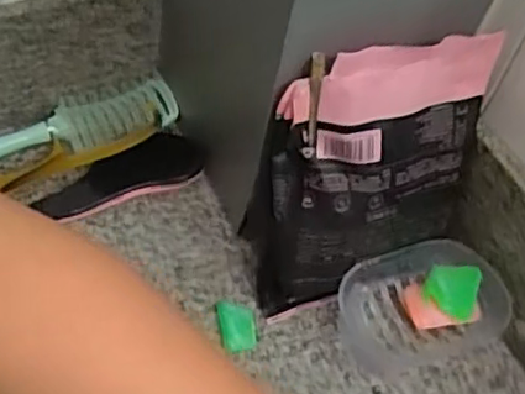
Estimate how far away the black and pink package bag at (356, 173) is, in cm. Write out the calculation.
Endpoints: (500, 32), (268, 316)
Real span ≈ 31.6 cm
Span in the image = sqrt((500 - 268)^2 + (316 - 32)^2) = 367 px
Focal length ≈ 760 px
Distance = focal length * real span / span in the image = 760 * 31.6 / 367 = 65.4 cm
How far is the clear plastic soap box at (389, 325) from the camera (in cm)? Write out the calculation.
Endpoints: (339, 334), (502, 279)
Real span ≈ 15.5 cm
Span in the image = sqrt((502 - 339)^2 + (334 - 279)^2) = 172 px
Distance = focal length * real span / span in the image = 760 * 15.5 / 172 = 68.5 cm
